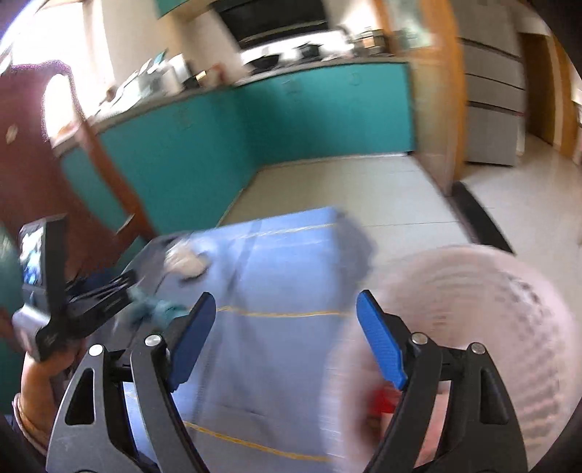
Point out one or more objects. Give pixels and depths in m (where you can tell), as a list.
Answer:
- cloth [276, 276]: 0.303 m
- white bag [185, 262]: 0.331 m
- light-blue wrapper [156, 309]: 0.256 m
- translucent pink bag [473, 327]

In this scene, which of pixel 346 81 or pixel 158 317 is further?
pixel 346 81

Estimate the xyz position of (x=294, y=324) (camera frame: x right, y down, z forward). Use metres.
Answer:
(0.007, 0.099, 0.237)

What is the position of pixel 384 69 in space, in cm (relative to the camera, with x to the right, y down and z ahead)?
(66.7, -115.3, 112.1)

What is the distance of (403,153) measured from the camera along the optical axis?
1.502 meters

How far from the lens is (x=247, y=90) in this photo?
139.0cm

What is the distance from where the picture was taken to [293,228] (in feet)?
1.234

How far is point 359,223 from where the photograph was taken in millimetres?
1036

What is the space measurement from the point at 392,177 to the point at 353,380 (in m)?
1.407

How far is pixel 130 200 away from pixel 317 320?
441 millimetres

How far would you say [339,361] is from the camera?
0.484 ft

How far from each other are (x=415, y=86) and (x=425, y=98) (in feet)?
0.586

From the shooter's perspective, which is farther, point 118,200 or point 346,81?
point 346,81

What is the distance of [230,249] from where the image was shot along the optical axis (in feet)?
1.236

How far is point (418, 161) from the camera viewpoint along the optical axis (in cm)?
140.5

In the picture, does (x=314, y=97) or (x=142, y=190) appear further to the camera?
(x=314, y=97)

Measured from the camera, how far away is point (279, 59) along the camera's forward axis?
144.9 cm

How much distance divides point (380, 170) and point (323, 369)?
147.5 cm
